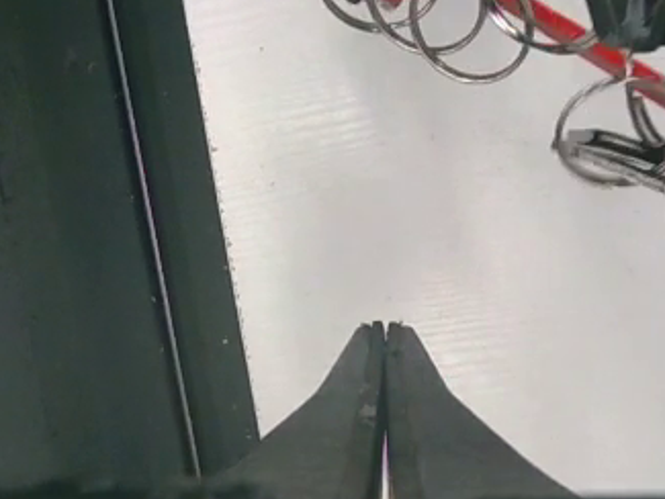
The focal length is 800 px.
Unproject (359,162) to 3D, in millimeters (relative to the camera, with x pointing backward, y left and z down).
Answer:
(-370, -13, -40)

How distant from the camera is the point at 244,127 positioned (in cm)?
37.2

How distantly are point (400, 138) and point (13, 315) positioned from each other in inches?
7.83

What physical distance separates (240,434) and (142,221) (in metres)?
0.111

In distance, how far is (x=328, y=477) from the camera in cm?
8.0

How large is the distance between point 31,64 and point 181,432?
184 mm

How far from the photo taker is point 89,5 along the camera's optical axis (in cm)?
36.9

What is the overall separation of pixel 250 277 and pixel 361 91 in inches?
3.97

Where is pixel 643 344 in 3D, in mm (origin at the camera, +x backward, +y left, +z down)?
(-369, -148, 45)

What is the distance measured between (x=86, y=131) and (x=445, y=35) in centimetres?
17.0

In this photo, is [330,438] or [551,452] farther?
[551,452]

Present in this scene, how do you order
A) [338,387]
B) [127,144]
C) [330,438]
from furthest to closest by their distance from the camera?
[127,144]
[338,387]
[330,438]

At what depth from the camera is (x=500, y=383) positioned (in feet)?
1.233

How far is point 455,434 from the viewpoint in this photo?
0.092 meters

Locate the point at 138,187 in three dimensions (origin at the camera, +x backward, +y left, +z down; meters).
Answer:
(-0.377, 0.089, -0.029)

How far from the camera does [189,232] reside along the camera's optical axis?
37.9 cm

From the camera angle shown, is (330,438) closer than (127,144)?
Yes

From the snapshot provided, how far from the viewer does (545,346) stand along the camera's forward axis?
1.223 feet

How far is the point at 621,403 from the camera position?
0.373 meters

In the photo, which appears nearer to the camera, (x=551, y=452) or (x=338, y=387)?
(x=338, y=387)

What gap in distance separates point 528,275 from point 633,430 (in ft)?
0.301

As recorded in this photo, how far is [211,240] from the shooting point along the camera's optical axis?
0.379 m

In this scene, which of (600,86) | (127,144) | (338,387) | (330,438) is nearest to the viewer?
(330,438)
